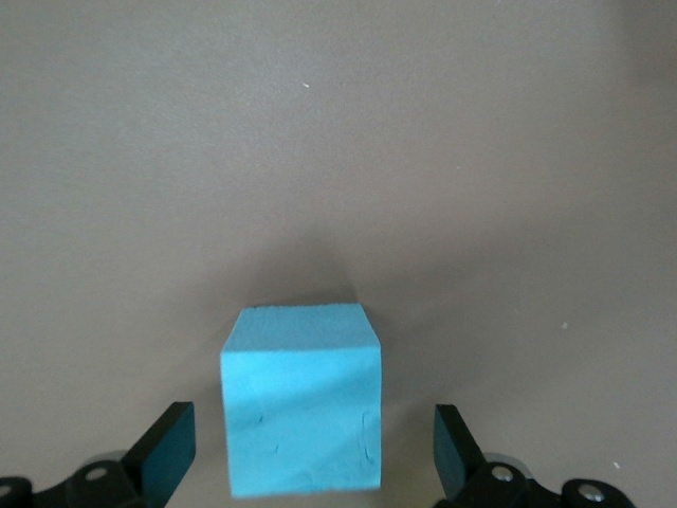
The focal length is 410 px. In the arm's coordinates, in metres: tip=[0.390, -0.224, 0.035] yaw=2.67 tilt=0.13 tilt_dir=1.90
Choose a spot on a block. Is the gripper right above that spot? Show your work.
Block: at (302, 413)
Spot straight below the gripper: (316, 413)
Gap right in the picture ~ -0.005 m
Gap up in the picture ~ 0.006 m
Picture right, in the arm's axes = (cos(yaw), sin(yaw)) = (cos(2.67), sin(2.67)) = (-0.891, 0.454)
Picture up, in the arm's axes = (-sin(yaw), cos(yaw)) = (-0.454, -0.891)
Move = gap right * picture right + gap up * picture up = -0.005 * (-0.891, 0.454) + 0.006 * (-0.454, -0.891) = (0.002, -0.008) m
New position = tip + move = (0.390, -0.224) + (0.002, -0.008) = (0.392, -0.232) m
Length of the move = sqrt(0.002**2 + (-0.008)**2) = 0.008 m
Lined up (within 0.02 m)? 0.008 < 0.02, so yes
